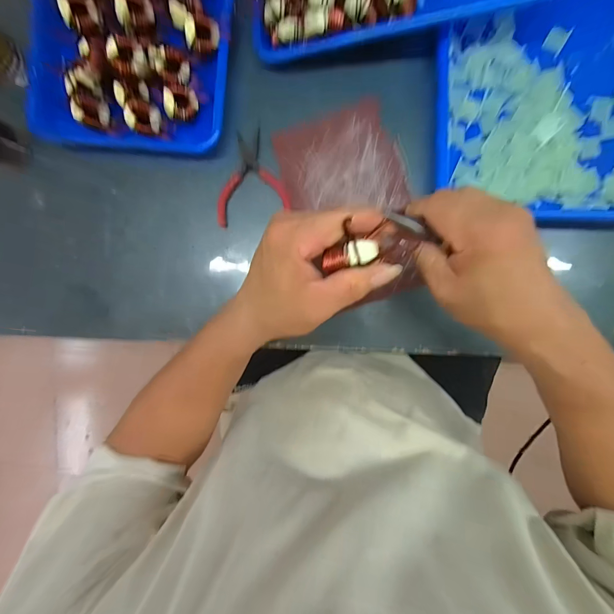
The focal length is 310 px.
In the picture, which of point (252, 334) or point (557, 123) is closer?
point (252, 334)

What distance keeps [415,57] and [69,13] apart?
1.343ft

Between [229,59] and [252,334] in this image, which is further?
[229,59]

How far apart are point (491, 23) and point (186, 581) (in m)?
0.585

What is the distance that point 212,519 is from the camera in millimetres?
225

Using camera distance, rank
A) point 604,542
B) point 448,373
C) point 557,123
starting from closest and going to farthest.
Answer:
point 604,542 < point 557,123 < point 448,373

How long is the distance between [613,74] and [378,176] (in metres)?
0.268

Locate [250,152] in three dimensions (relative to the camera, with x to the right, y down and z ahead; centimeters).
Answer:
(-7.0, -19.1, 38.4)

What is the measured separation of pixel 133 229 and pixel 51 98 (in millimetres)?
181

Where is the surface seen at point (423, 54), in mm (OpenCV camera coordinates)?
(138, -300, 366)

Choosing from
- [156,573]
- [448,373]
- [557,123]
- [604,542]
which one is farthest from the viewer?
[448,373]

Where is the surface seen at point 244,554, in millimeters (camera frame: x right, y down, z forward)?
(-40, 159, 198)

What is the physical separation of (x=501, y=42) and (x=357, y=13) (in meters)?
0.169

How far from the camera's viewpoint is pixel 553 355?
0.218m

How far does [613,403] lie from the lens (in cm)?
22.6

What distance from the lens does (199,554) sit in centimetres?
19.9

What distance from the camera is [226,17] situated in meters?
0.360

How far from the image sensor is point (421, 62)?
0.369 m

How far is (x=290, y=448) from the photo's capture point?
0.999ft

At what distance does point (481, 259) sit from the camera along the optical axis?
0.665 feet

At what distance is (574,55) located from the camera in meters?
0.344

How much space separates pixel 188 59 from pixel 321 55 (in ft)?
0.537

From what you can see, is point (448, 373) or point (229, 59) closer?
point (229, 59)
